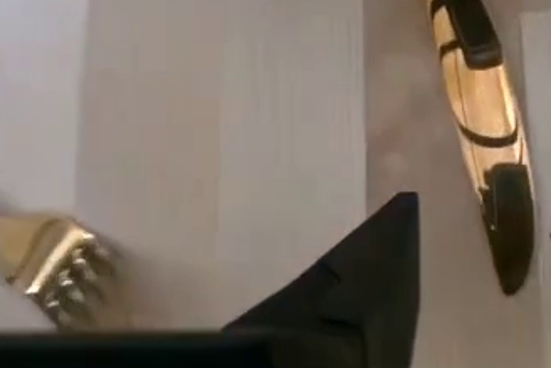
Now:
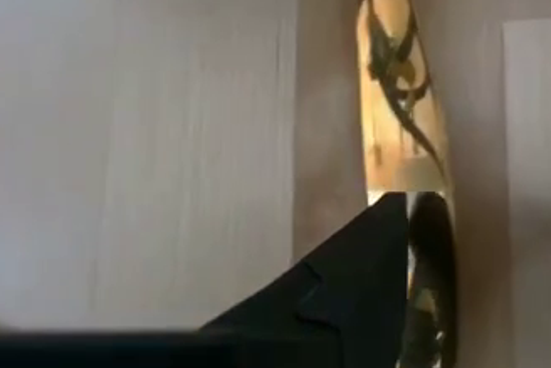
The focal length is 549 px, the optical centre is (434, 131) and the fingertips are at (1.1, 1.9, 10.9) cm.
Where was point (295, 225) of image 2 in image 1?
[368, 175]
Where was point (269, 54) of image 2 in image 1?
[344, 35]
